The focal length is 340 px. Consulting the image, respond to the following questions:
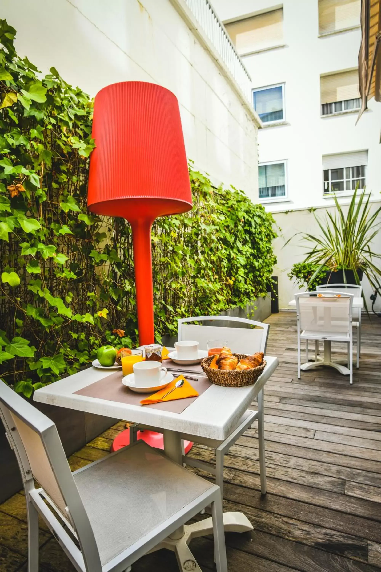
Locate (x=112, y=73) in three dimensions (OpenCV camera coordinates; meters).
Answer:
(-0.55, -1.51, 2.43)

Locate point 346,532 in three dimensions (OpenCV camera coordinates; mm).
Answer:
(610, 963, 1339)

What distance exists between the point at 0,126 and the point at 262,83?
340 inches

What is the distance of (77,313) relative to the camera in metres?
1.94

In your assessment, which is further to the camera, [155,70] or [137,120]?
[155,70]

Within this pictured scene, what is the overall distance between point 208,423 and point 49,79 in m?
1.69

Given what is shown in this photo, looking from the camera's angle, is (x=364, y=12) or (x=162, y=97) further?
(x=364, y=12)

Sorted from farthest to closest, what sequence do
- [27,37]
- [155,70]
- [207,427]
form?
[155,70]
[27,37]
[207,427]

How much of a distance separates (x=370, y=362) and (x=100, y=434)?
2748mm

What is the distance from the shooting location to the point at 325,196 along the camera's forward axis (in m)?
7.95

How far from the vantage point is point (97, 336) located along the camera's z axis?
6.69ft

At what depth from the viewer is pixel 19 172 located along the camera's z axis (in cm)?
136

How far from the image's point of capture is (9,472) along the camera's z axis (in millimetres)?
1536

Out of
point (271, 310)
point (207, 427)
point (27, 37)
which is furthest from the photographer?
point (271, 310)

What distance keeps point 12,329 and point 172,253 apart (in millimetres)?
1537

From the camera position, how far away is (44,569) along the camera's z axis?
120 cm

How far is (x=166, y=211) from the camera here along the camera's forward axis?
182cm

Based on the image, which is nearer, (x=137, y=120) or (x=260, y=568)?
(x=260, y=568)

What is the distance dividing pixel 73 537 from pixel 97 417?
1.04 m

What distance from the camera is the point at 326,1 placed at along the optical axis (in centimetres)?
785

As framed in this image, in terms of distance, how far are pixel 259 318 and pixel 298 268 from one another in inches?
40.6

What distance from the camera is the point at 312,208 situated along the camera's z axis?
6.57m

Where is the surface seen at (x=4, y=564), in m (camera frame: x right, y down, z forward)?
(-0.66, 0.99, 1.22)
